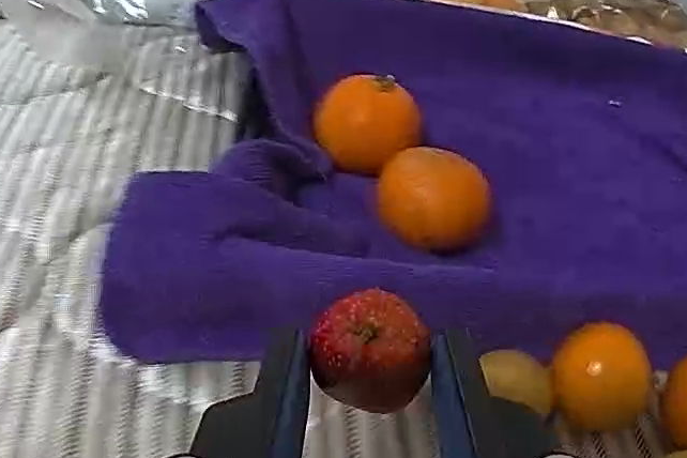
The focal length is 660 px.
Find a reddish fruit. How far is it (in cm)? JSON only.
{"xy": [369, 356], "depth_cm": 11.4}
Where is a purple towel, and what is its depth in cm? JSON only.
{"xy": [595, 135], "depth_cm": 33.2}
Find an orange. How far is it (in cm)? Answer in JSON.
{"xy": [601, 371], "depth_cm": 18.0}
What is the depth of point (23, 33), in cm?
31.1
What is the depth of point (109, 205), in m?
0.24
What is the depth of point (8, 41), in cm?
32.0
